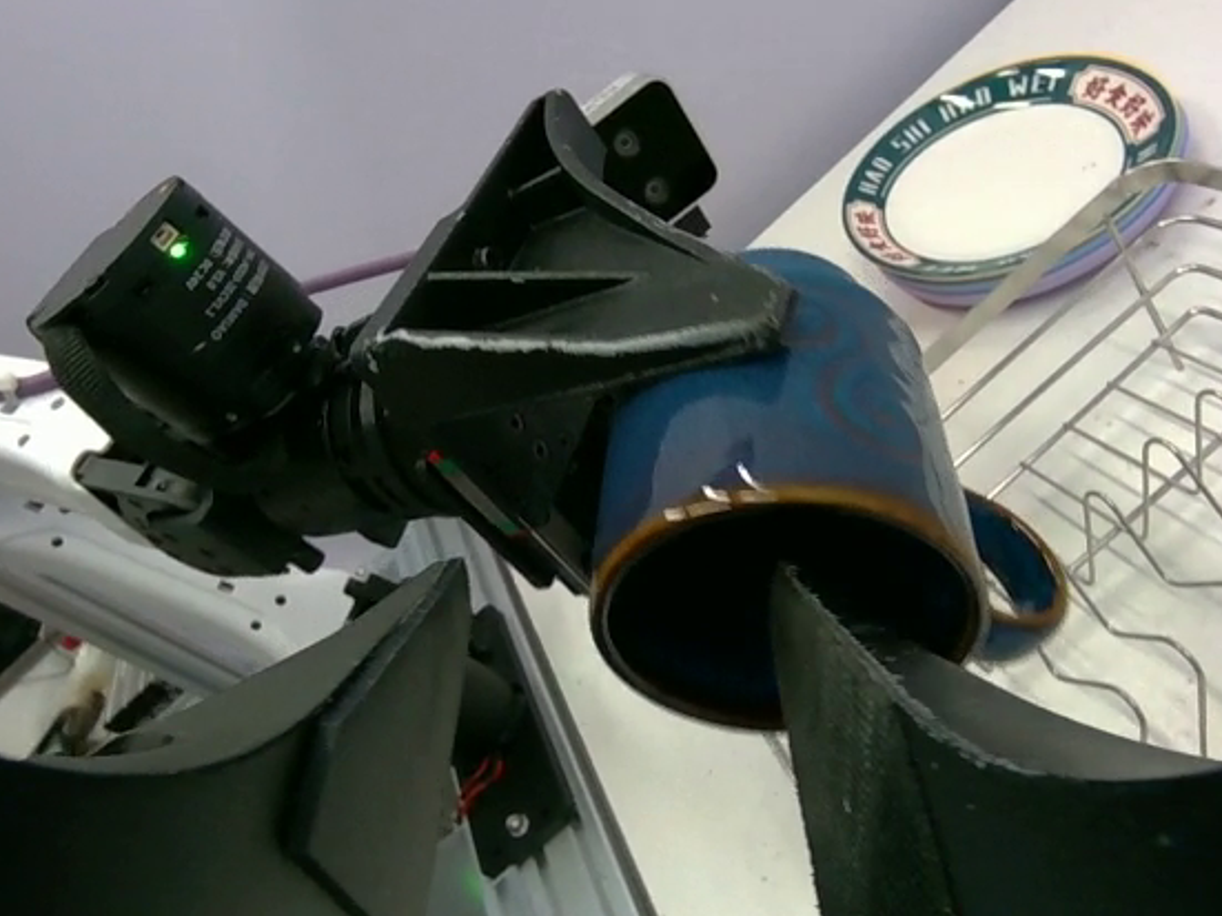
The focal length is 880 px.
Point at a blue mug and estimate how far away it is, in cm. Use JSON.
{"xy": [803, 458], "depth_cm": 12.4}
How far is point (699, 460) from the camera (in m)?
0.13
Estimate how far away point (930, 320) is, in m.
0.58
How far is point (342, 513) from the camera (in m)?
0.27
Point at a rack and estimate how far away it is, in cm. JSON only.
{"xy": [1163, 475], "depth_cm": 42.2}
